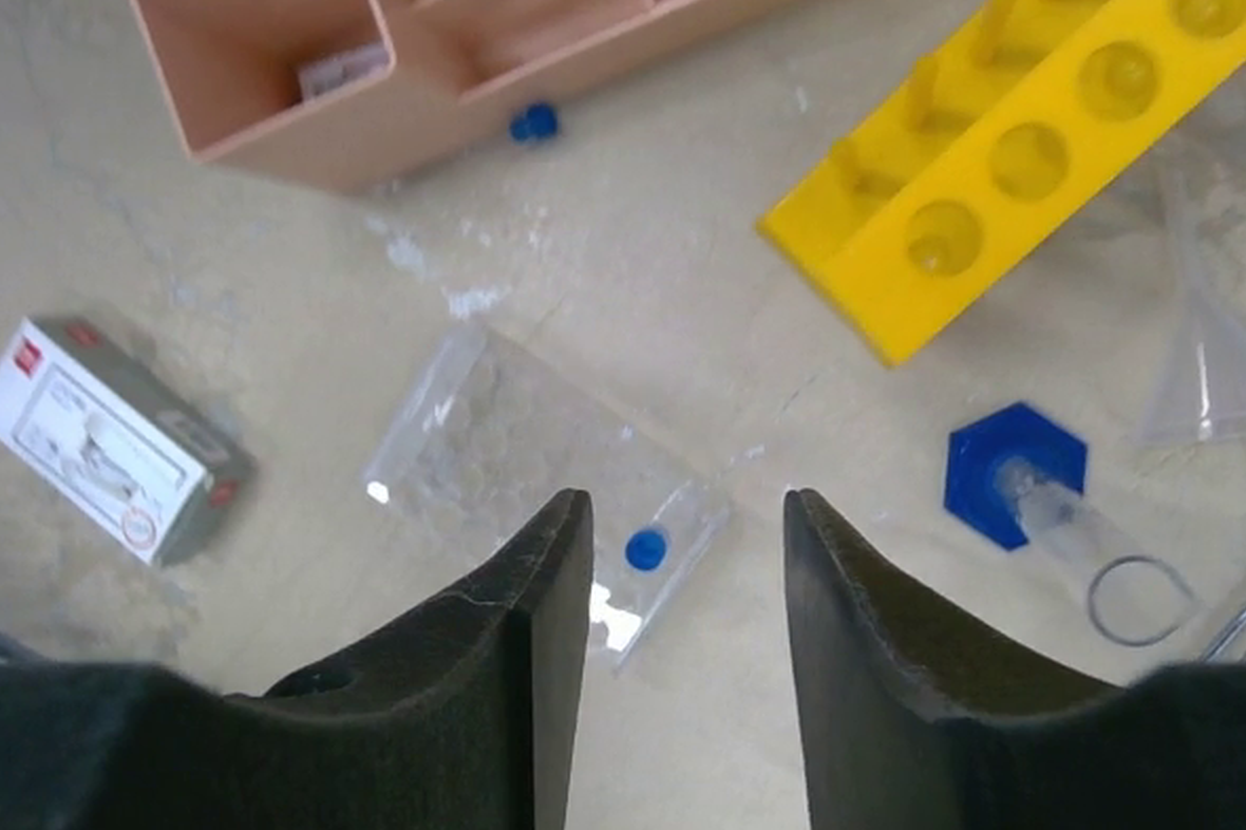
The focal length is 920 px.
The span of the white box along its longest direction is 5 inches.
Judging by eye, the white box is 15 inches from the camera.
